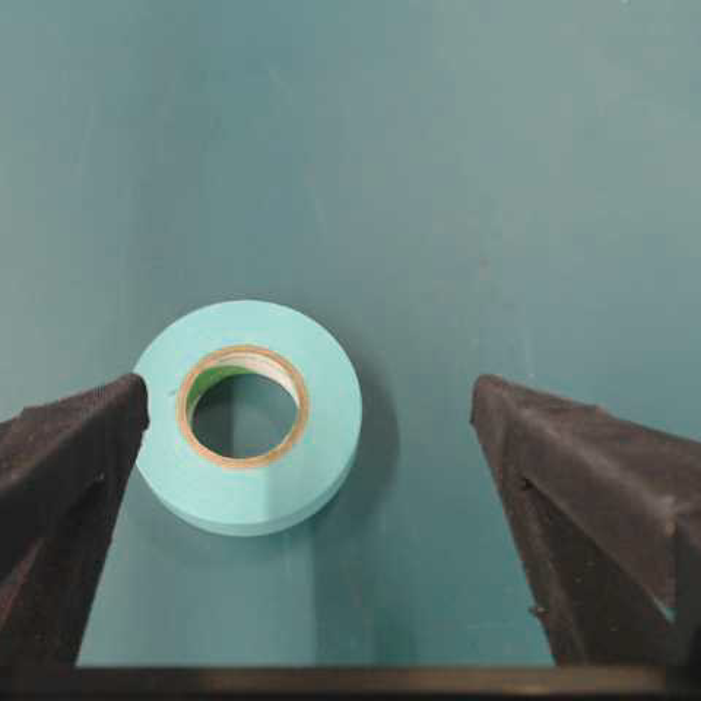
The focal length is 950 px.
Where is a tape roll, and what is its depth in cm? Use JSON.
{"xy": [257, 495], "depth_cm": 20.3}
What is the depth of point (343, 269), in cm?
23.9
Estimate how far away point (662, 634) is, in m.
0.117
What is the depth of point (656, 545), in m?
0.092
